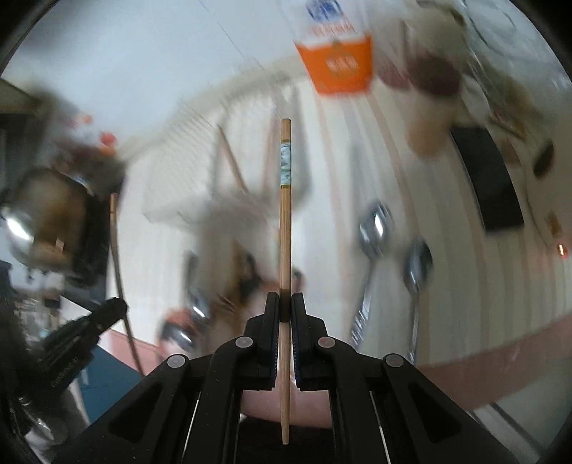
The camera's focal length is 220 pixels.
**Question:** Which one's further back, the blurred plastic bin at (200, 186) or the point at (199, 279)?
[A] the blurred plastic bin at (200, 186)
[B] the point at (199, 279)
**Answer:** A

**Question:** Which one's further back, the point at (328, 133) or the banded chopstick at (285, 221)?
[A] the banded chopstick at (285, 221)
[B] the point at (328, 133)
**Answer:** B

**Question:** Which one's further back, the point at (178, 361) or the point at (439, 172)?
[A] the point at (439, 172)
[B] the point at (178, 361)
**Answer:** A

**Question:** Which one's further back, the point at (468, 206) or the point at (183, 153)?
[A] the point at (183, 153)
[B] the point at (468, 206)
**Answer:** A

